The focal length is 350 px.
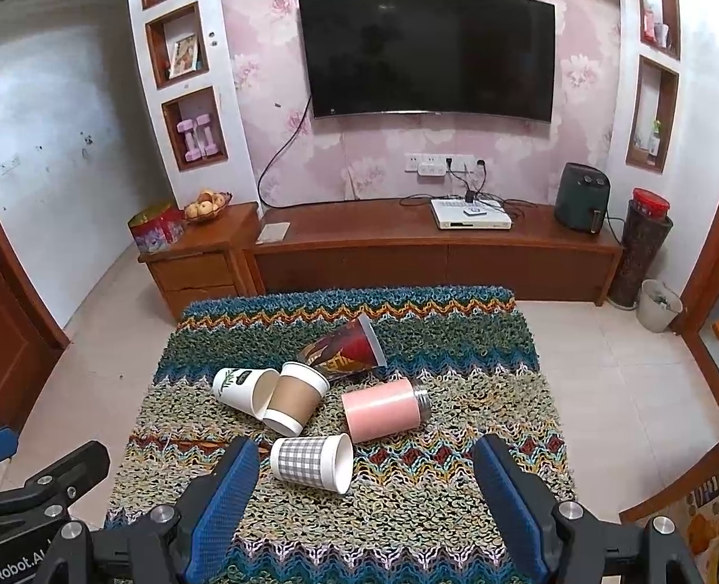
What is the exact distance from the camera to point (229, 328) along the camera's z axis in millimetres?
633

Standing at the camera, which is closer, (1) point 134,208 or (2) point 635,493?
(2) point 635,493

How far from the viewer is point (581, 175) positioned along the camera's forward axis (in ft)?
4.306

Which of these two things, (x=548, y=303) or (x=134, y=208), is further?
(x=134, y=208)

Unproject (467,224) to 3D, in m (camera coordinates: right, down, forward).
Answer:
(0.454, -0.297, 1.430)

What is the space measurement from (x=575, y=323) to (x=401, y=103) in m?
1.299

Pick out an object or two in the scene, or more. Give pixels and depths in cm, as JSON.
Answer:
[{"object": "whole TV", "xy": [431, 55], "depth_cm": 123.8}]

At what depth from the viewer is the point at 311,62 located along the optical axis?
1288 mm

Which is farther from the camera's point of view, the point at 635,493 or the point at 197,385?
the point at 635,493

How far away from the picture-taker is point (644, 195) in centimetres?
121.3

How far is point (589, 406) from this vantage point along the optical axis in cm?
111.7

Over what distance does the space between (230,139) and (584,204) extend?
1647 mm

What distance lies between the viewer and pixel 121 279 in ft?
7.185

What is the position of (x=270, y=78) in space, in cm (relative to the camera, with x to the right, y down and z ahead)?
(-40.6, -101.0, 137.4)

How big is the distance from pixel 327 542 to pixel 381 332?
0.347m

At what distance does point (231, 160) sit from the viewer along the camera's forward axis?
153.3 cm

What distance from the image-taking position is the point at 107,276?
216.0 cm

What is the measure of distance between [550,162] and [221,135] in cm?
160.6
